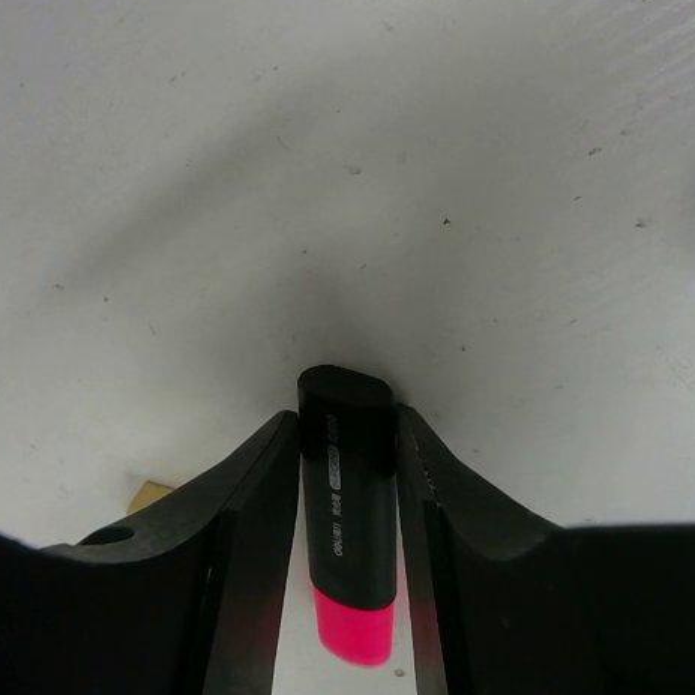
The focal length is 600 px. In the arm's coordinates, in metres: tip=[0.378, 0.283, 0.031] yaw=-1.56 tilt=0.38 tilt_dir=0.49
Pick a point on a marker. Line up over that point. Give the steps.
Marker: pixel (347, 412)
Where the gripper would land: (348, 421)
Offset right in the image ≈ 0.002 m
Offset up in the image ≈ 0.009 m
Image right, in the arm's axes = (cos(yaw), sin(yaw)) = (cos(-1.56), sin(-1.56)) = (0.011, -1.000)
Image up, in the arm's axes = (-sin(yaw), cos(yaw)) = (1.000, 0.011)
Move = offset right × image right + offset up × image up = 0.002 × (0.011, -1.000) + 0.009 × (1.000, 0.011) = (0.009, -0.002) m
Goal = tip + move = (0.378, 0.283) + (0.009, -0.002) = (0.387, 0.281) m
Distance to move = √(0.009² + (-0.002)²) = 0.009 m
Lined up before the move (within 0.02 m)? 0.009 < 0.02, so yes
